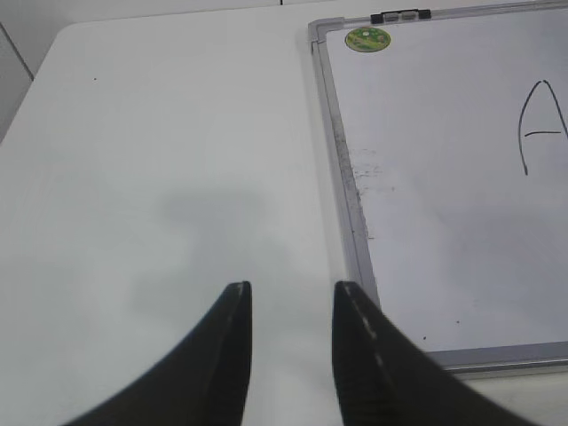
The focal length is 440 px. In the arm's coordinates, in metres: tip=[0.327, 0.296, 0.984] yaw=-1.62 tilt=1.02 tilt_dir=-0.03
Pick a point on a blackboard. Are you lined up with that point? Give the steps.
Blackboard: pixel (444, 177)
Spot straight below the gripper: below the picture
Error right in the picture ≈ 0.135 m
Error up in the picture ≈ 0.211 m
Picture right, in the arm's axes = (cos(yaw), sin(yaw)) = (cos(-1.62), sin(-1.62)) = (-0.049, -0.999)
Picture up, in the arm's axes = (-sin(yaw), cos(yaw)) = (0.999, -0.049)
Move = error right × picture right + error up × picture up = 0.135 × (-0.049, -0.999) + 0.211 × (0.999, -0.049) = (0.204, -0.145) m
New position = tip + move = (0.327, 0.296) + (0.204, -0.145) = (0.531, 0.151) m
Distance to move = √(0.204² + (-0.145)²) = 0.250 m
Lined up (within 0.02 m)? 0.250 ≥ 0.02, so no
